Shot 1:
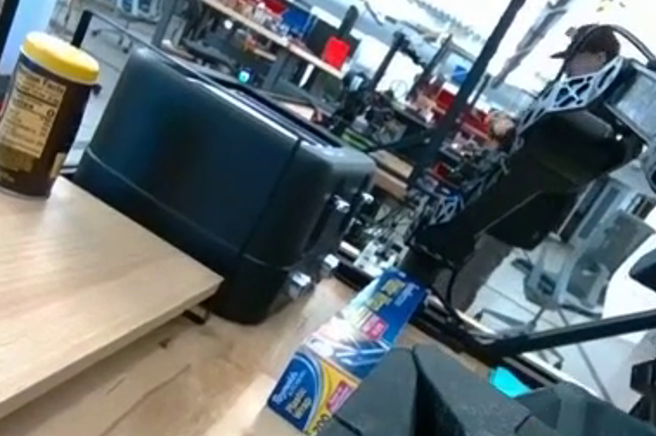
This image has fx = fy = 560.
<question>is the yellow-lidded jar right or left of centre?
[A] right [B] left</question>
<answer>B</answer>
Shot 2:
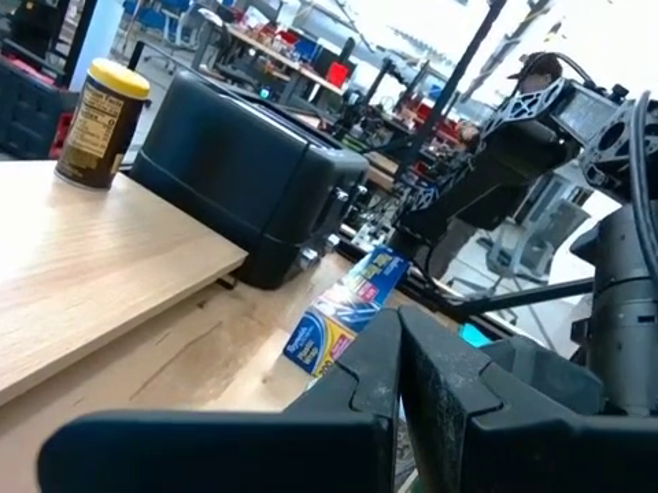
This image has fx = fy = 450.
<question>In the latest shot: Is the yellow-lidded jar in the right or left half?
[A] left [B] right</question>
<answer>A</answer>
